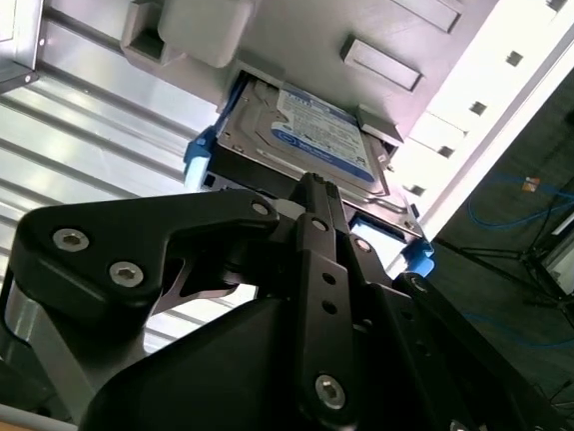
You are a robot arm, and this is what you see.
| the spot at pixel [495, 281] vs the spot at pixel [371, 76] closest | the spot at pixel [371, 76] |
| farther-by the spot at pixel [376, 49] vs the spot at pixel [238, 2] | 126 millimetres |
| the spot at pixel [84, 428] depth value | 52 millimetres |
